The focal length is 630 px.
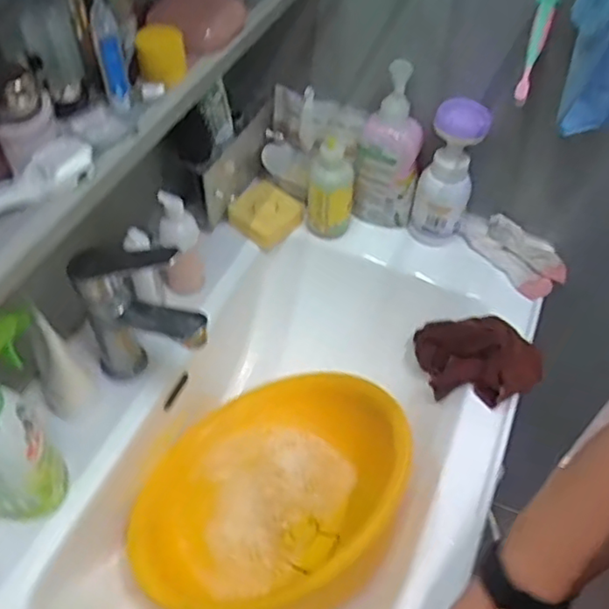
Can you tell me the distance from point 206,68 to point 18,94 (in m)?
0.17

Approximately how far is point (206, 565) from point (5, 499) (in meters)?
0.22

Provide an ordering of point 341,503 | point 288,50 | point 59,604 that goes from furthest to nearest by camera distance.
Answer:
point 288,50, point 341,503, point 59,604

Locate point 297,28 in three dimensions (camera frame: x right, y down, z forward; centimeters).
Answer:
(-0.9, -34.0, 78.8)

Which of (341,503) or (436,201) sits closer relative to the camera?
(341,503)

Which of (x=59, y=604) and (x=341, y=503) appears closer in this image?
(x=59, y=604)

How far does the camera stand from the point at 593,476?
1.408 feet

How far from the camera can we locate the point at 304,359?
0.99 m

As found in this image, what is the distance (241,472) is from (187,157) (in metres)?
0.40

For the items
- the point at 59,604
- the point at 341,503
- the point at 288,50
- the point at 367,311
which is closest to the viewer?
the point at 59,604

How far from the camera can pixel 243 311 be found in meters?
0.98

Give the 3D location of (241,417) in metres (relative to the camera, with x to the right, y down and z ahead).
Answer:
(-0.078, 0.142, 0.793)

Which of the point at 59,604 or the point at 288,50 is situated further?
the point at 288,50

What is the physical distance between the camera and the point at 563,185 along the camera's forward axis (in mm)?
829

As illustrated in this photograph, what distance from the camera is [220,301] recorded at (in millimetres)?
980

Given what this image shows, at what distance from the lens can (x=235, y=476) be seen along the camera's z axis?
2.492 feet

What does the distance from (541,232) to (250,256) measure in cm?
42.7

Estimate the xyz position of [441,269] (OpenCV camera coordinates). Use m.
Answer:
(0.186, -0.048, 0.856)

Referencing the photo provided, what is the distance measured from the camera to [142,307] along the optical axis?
2.081ft

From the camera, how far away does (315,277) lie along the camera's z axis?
36.58 inches

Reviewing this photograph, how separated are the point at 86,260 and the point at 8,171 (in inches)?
6.06

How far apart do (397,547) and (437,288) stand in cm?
35.0

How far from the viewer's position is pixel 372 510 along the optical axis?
2.217 ft
